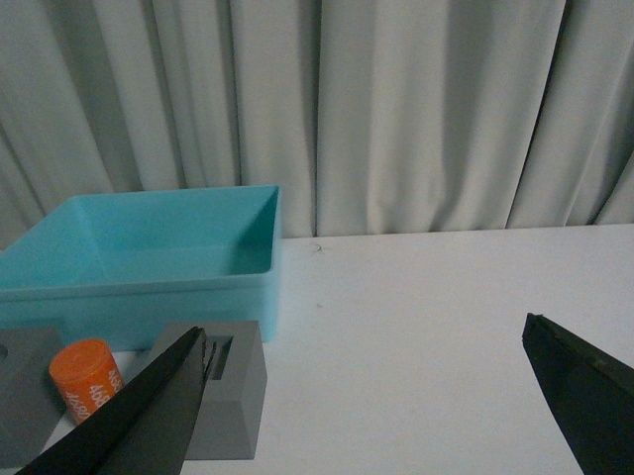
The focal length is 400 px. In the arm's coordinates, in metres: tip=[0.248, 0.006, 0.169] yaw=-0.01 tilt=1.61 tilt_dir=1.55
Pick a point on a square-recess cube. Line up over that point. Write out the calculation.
Square-recess cube: at (223, 395)
Going straight down, the gripper lands: below the picture
Offset right in the picture: about -0.085 m
Offset up in the picture: about 0.132 m
Picture right, in the arm's axes = (cos(yaw), sin(yaw)) = (cos(-0.01), sin(-0.01)) = (1.000, -0.010)
Picture up, in the arm's axes = (-sin(yaw), cos(yaw)) = (0.010, 1.000)
Move = offset right * picture right + offset up * picture up = -0.085 * (1.000, -0.010) + 0.132 * (0.010, 1.000) = (-0.084, 0.133) m
Target = tip + move = (0.248, 0.006) + (-0.084, 0.133) = (0.164, 0.139) m
Length of the move = sqrt((-0.084)^2 + 0.133^2) = 0.157 m
Already lined up (within 0.02 m)? 0.157 >= 0.02, so no
